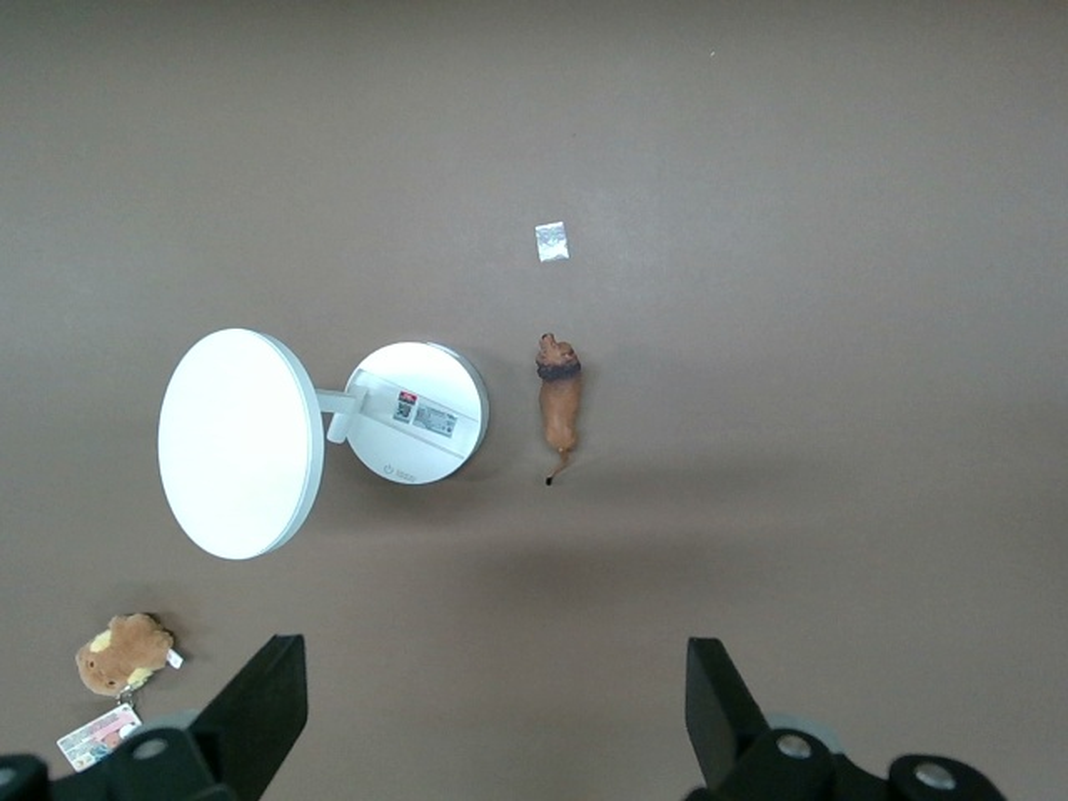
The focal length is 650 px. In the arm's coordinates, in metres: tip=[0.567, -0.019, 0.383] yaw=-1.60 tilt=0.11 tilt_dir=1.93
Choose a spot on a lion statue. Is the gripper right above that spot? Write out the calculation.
Lion statue: at (558, 397)
Going straight down, the gripper lands at: (570, 428)
Error right in the image ≈ -0.008 m
Error up in the image ≈ 0.027 m
Image right, in the arm's axes = (cos(yaw), sin(yaw)) = (cos(-1.60), sin(-1.60)) = (-0.029, -1.000)
Image up, in the arm's axes = (-sin(yaw), cos(yaw)) = (1.000, -0.029)
Move = error right * image right + error up * image up = -0.008 * (-0.029, -1.000) + 0.027 * (1.000, -0.029) = (0.027, 0.007) m
Goal = tip + move = (0.567, -0.019) + (0.027, 0.007) = (0.594, -0.012) m
Length of the move = sqrt(0.027^2 + 0.007^2) = 0.028 m
Lined up (within 0.02 m)? 0.028 >= 0.02, so no
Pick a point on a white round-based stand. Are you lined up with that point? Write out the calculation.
White round-based stand: at (416, 416)
Going straight down, the gripper lands at: (570, 428)
Error right in the image ≈ -0.127 m
Error up in the image ≈ 0.009 m
Image right, in the arm's axes = (cos(yaw), sin(yaw)) = (cos(-1.60), sin(-1.60)) = (-0.029, -1.000)
Image up, in the arm's axes = (-sin(yaw), cos(yaw)) = (1.000, -0.029)
Move = error right * image right + error up * image up = -0.127 * (-0.029, -1.000) + 0.009 * (1.000, -0.029) = (0.013, 0.127) m
Goal = tip + move = (0.567, -0.019) + (0.013, 0.127) = (0.580, 0.108) m
Length of the move = sqrt(0.013^2 + 0.127^2) = 0.128 m
Lined up (within 0.02 m)? 0.128 >= 0.02, so no
